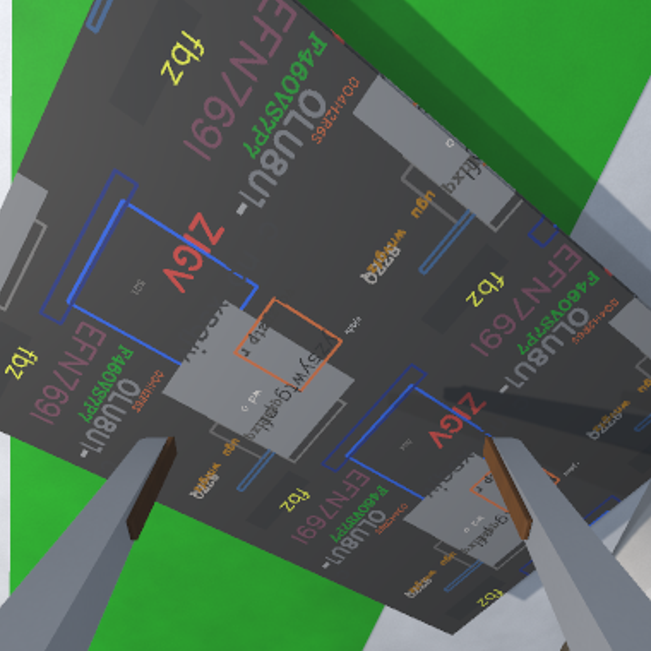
> Gripper vs the book in the camera picture: move up or move down to point straight at it?
Up
> Should the hand be moved left or right to match up with the point at (242, 79)?
Left
> From the wrist camera's point of view, how high or low is the point at (242, 79) relative to the gripper's aim? A rough figure will do.
0.08 m up
